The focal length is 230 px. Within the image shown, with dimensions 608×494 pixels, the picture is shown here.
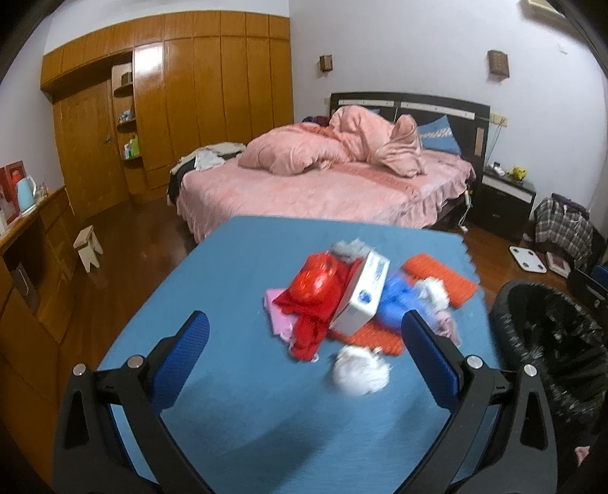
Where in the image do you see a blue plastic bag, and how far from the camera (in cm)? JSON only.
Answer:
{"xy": [395, 300], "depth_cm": 27.1}

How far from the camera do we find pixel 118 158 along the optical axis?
7.323ft

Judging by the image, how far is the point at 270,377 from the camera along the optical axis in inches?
9.49

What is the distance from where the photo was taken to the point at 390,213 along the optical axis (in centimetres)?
83.3

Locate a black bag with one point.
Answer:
(551, 342)

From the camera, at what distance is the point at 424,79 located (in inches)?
64.46

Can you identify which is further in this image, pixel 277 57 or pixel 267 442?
pixel 277 57

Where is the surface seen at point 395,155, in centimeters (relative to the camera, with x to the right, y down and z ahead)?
(44.1, -46.6, 103.8)

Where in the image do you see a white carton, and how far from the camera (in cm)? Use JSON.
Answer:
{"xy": [361, 296], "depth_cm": 24.6}

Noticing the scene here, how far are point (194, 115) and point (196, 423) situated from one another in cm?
317.1

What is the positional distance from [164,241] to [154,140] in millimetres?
1521

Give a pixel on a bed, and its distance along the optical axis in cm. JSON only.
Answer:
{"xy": [304, 190], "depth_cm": 88.4}

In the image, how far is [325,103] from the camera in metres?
2.749

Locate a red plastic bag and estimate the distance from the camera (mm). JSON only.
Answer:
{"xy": [319, 289], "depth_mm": 293}

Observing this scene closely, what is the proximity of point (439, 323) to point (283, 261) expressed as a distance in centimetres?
28.9

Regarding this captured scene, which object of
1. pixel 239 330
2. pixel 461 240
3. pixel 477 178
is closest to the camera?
pixel 239 330

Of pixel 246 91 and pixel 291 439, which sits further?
pixel 246 91

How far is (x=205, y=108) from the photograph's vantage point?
2.409 m

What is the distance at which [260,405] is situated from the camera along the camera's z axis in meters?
0.209

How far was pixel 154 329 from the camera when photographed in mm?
291

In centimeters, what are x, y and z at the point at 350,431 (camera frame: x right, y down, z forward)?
(4.5, 18.3, 18.1)

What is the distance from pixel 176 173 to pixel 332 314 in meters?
1.587

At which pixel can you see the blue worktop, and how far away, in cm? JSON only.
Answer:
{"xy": [236, 380], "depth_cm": 23.5}
